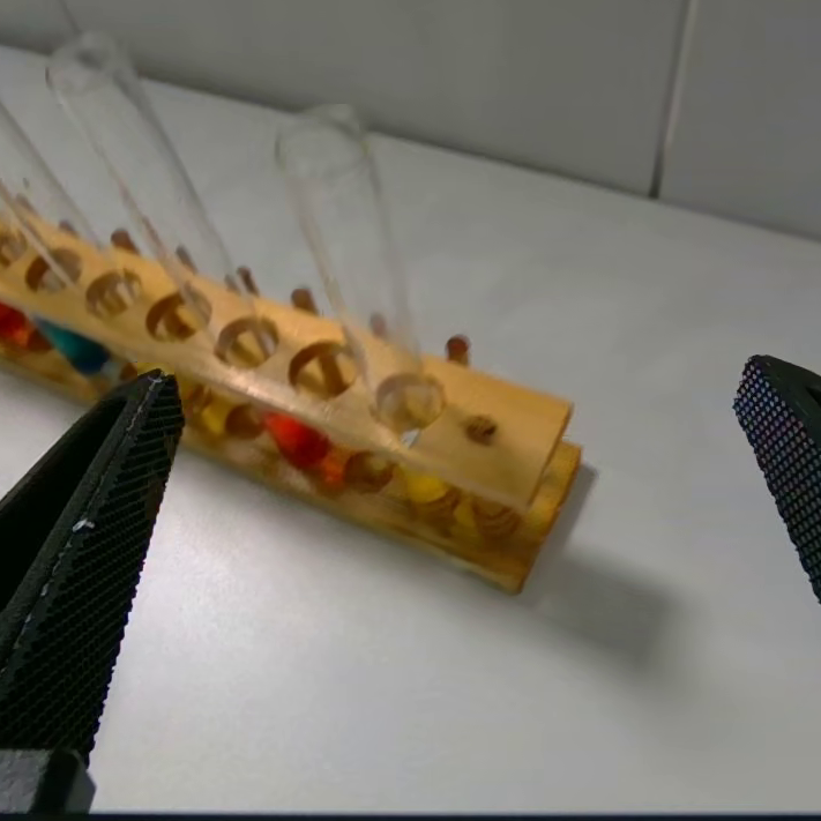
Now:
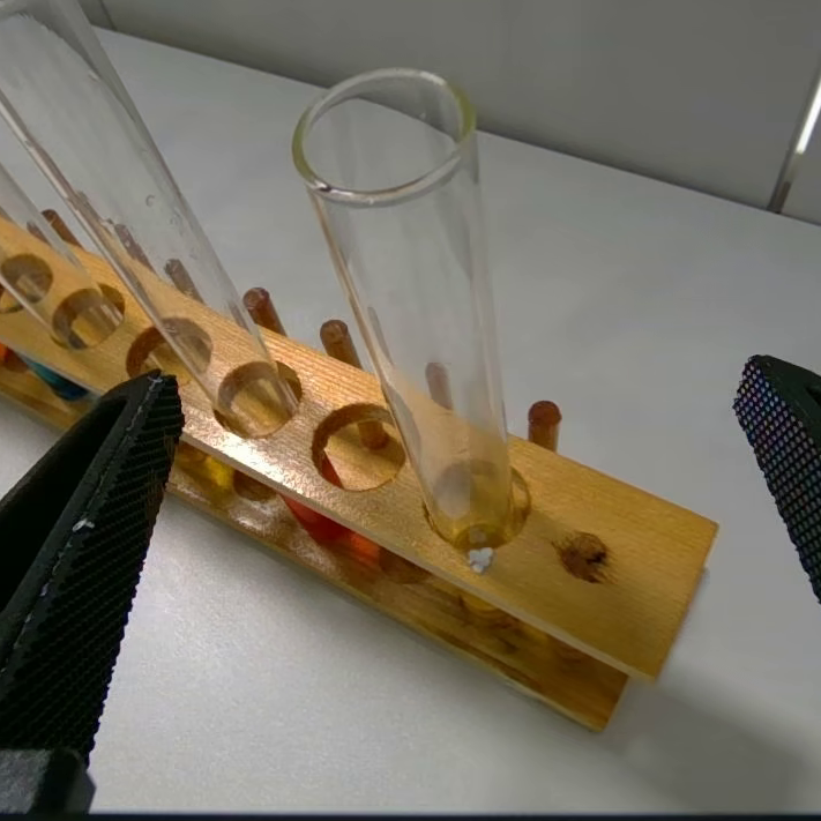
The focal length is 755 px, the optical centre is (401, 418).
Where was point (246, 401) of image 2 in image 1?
[238, 345]
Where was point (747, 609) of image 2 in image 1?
[629, 498]
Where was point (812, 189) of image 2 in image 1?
[682, 180]
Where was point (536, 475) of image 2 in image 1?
[447, 380]
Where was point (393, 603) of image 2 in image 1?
[356, 508]
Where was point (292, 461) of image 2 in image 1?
[274, 384]
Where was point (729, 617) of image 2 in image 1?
[615, 505]
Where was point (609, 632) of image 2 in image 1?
[497, 476]
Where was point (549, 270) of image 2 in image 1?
[474, 253]
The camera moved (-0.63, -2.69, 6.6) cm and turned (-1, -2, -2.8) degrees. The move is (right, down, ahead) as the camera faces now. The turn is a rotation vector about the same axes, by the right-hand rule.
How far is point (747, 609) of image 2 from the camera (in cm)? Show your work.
In image 1: (629, 498)
Lens distortion: small
Corrected for the turn = (629, 498) rotated by (1, 2, 2.8) degrees = (654, 497)
Parallax in y = 497 - 609 = -112 px
Pixels from centre = 497 - 418 = 79 px
Depth = (focal length · move down - pixels from centre · move ahead) / parallax = (755 · (-2.69) - 79 · 6.6) / (-112) = (-2030.95 - 521.4) / (-112) = -2552.35 / (-112) = 22.8 cm
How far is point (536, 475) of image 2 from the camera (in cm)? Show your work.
In image 1: (447, 380)
Lens distortion: small
Corrected for the turn = (447, 380) rotated by (1, 2, 2.8) degrees = (476, 370)
Parallax in y = 370 - 475 = -105 px
Pixels from centre = 370 - 418 = -48 px
Depth = (focal length · move down - pixels from centre · move ahead) / parallax = (755 · (-2.69) - (-48) · 6.6) / (-105) = (-2030.95 - (-316.8)) / (-105) = -1714.15 / (-105) = 16.3 cm
